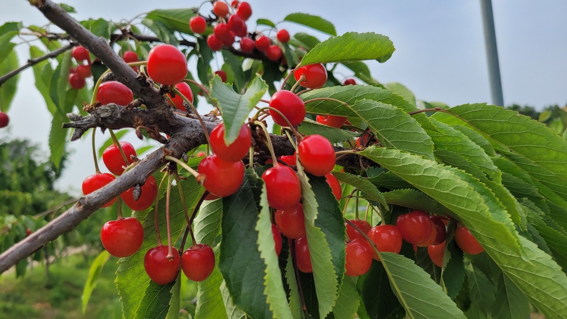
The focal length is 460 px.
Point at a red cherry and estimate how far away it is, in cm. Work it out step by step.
Position in the image: (282, 187)
Endpoints: (274, 166), (289, 208)
Span in pixels = √((289 - 274)² + (208 - 166)²) = 45 px
Actual span ≈ 2.1 cm
Distance from the camera = focal length × actual span / span in pixels = 460 × 2.1 / 45 = 21.5 cm
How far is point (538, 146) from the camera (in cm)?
31.5
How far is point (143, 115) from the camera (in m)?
0.236
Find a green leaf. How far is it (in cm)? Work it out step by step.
Position in the image: (351, 48)
Endpoints: (303, 57), (393, 43)
Span in pixels = √((393 - 303)² + (57 - 43)²) = 91 px
Actual span ≈ 5.7 cm
Distance from the camera = focal length × actual span / span in pixels = 460 × 5.7 / 91 = 28.8 cm
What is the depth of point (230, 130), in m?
0.190
